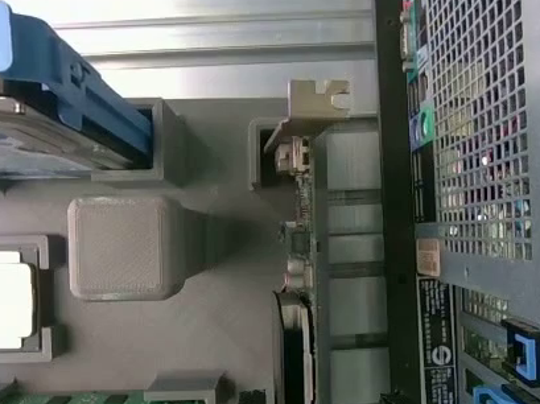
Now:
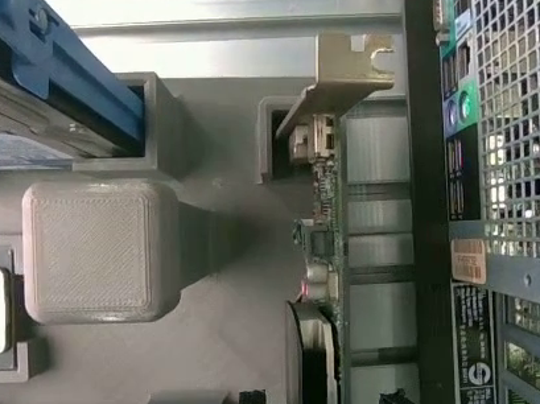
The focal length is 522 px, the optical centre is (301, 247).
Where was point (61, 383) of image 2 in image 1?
[79, 363]
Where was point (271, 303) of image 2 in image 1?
[260, 293]
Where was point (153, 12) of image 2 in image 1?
[159, 41]
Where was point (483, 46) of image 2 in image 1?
[437, 76]
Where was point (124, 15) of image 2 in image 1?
[133, 43]
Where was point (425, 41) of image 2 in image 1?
[394, 67]
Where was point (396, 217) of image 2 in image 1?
[371, 219]
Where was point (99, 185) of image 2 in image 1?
[124, 198]
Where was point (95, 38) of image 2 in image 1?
[106, 64]
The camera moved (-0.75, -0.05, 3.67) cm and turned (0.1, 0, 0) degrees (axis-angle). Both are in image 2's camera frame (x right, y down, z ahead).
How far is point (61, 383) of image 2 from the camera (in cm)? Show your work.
Same point in image 1: (79, 363)
Lens distortion: small
Without the rotation = (79, 363) rotated by (-0.1, 0, 0) degrees = (79, 364)
Shift in y = 364 − 383 = -19 px
Pixels from centre = 364 − 247 = 117 px
Depth = (focal length × move down − pixels from centre × move ahead) / shift = (522 × (-0.05) − 117 × 3.67) / (-19) = (-26.1 − 429.39) / (-19) = -455.49 / (-19) = 24.0 cm
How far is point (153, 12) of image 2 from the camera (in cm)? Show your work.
Same point in image 1: (159, 41)
Lens distortion: small
Without the rotation = (159, 41) rotated by (-0.1, 0, 0) degrees = (159, 42)
Shift in y = 42 − 12 = 30 px
Pixels from centre = 42 − 247 = -205 px
Depth = (focal length × move down − pixels from centre × move ahead) / shift = (522 × (-0.05) − (-205) × 3.67) / 30 = (-26.1 − (-752.35)) / 30 = 726.25 / 30 = 24.2 cm
